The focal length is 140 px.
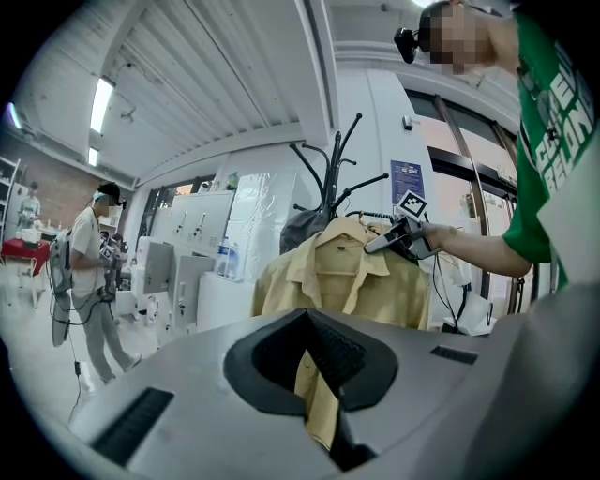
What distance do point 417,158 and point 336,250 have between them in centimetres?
144.4

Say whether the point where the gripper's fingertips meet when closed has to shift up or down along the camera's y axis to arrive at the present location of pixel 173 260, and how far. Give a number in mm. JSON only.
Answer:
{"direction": "down", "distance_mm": 125}

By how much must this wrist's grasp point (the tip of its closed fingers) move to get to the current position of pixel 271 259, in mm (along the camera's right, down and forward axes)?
(-169, 52, 623)

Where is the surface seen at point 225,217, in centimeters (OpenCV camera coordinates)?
(-51.1, -14.3, 87.4)

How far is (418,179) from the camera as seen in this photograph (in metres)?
0.993

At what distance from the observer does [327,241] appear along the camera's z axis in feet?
1.229

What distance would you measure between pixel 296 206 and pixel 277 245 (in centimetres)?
26.7

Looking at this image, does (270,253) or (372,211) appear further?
(372,211)

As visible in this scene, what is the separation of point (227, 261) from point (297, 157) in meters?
1.216

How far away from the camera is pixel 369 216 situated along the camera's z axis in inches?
34.73

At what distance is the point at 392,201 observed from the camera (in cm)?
103.0

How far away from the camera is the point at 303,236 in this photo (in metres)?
0.416

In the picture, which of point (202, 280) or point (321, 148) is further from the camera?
point (321, 148)

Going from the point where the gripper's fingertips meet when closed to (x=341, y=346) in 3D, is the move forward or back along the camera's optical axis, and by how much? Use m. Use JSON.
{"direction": "back", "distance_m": 0.042}

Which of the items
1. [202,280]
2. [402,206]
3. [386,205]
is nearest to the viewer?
[402,206]

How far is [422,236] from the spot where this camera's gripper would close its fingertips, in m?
0.325

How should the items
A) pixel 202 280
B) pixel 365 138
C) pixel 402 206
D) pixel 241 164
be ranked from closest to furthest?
pixel 402 206 → pixel 202 280 → pixel 365 138 → pixel 241 164

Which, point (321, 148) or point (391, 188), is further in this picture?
point (321, 148)

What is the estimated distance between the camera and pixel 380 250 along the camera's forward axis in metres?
0.328

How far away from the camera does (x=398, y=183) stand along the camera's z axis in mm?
1037

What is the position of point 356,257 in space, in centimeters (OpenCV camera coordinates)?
(14.2, 4.7, 35.1)

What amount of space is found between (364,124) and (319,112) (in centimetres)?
65.5

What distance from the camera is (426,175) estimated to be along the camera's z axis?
976 mm

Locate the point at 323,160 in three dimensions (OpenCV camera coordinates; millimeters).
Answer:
(215, -771, 1273)

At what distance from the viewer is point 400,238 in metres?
0.301

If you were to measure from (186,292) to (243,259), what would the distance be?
15.19 inches

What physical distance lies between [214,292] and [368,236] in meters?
0.778
